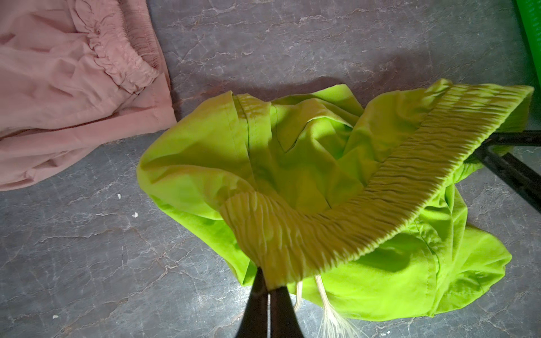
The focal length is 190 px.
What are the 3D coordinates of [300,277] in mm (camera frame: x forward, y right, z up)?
(88, 15, -48)

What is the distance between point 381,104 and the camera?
202 mm

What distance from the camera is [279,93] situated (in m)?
0.263

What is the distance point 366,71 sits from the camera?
0.915 feet

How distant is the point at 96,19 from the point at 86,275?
0.274 m

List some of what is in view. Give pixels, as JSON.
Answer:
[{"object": "gathered waistband", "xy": [381, 204]}]

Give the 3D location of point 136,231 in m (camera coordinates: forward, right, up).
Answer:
(0.235, -0.162, -0.074)

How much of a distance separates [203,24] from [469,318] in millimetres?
544

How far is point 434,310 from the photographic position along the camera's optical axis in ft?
0.742

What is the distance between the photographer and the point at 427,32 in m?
0.293

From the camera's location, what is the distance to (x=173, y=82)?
0.819ft

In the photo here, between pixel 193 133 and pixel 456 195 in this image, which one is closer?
pixel 193 133

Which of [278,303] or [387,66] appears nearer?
[278,303]

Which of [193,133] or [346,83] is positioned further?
[346,83]

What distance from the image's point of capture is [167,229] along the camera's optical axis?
0.783ft

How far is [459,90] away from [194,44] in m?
0.297

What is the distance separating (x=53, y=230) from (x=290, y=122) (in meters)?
0.304

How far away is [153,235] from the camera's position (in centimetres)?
23.7
